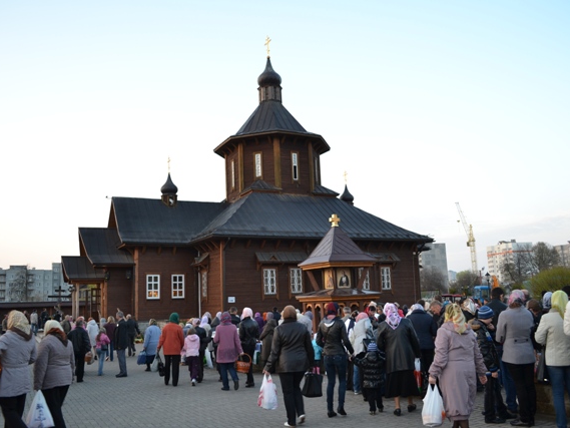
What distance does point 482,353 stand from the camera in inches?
360

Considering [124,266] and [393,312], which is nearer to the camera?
[393,312]

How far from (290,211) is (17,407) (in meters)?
25.4

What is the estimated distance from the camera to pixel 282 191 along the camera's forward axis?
114ft

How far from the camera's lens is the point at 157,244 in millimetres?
31759

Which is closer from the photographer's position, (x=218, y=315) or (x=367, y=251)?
(x=218, y=315)

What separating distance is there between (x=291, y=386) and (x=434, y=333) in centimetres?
307

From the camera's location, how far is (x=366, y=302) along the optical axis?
1871cm

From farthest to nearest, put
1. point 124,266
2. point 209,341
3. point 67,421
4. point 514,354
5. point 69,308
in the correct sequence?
point 69,308, point 124,266, point 209,341, point 67,421, point 514,354

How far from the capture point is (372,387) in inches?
392

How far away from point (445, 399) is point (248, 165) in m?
29.0

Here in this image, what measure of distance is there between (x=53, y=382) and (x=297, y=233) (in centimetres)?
2273

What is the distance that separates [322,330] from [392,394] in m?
1.64

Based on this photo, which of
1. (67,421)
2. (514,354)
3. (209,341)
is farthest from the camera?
(209,341)

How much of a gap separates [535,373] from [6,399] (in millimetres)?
8400

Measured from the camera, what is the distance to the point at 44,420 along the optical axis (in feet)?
25.0

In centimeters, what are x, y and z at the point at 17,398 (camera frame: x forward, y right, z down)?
(759, -361, 249)

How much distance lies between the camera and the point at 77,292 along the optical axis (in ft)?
117

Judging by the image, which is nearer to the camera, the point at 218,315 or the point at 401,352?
the point at 401,352

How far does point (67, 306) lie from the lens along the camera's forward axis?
53548mm

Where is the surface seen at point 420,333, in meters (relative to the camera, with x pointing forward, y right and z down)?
(10.53, 2.52, 2.22)

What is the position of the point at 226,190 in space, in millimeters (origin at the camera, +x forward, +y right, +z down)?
(38369, -3959, -1567)

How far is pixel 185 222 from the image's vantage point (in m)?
34.6
